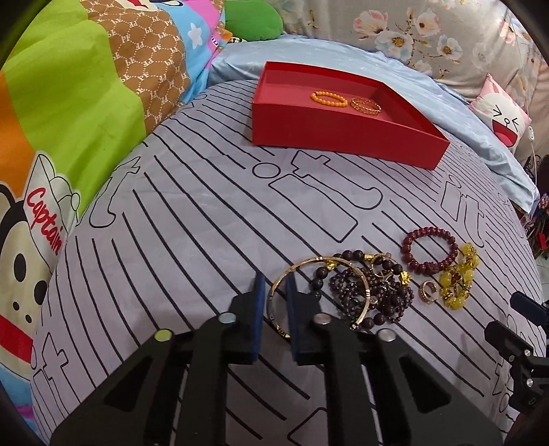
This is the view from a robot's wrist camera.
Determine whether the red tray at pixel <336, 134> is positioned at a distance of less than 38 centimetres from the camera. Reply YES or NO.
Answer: YES.
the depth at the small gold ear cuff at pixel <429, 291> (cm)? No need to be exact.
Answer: Close to 13 centimetres.
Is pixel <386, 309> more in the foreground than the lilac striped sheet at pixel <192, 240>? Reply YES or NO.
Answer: YES.
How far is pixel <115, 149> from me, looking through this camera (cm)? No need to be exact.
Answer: It's roughly 18 centimetres from the lens.
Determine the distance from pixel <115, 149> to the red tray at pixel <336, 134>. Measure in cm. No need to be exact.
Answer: Looks like 24 centimetres.
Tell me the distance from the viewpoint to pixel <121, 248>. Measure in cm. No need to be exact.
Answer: Its depth is about 13 centimetres.
